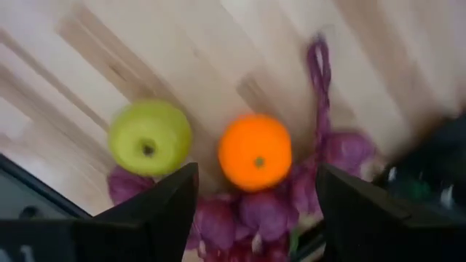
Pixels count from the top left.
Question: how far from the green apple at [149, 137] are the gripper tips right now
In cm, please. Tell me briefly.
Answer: From the end effector fingertips to the green apple at [149, 137] it is 11.3 centimeters.

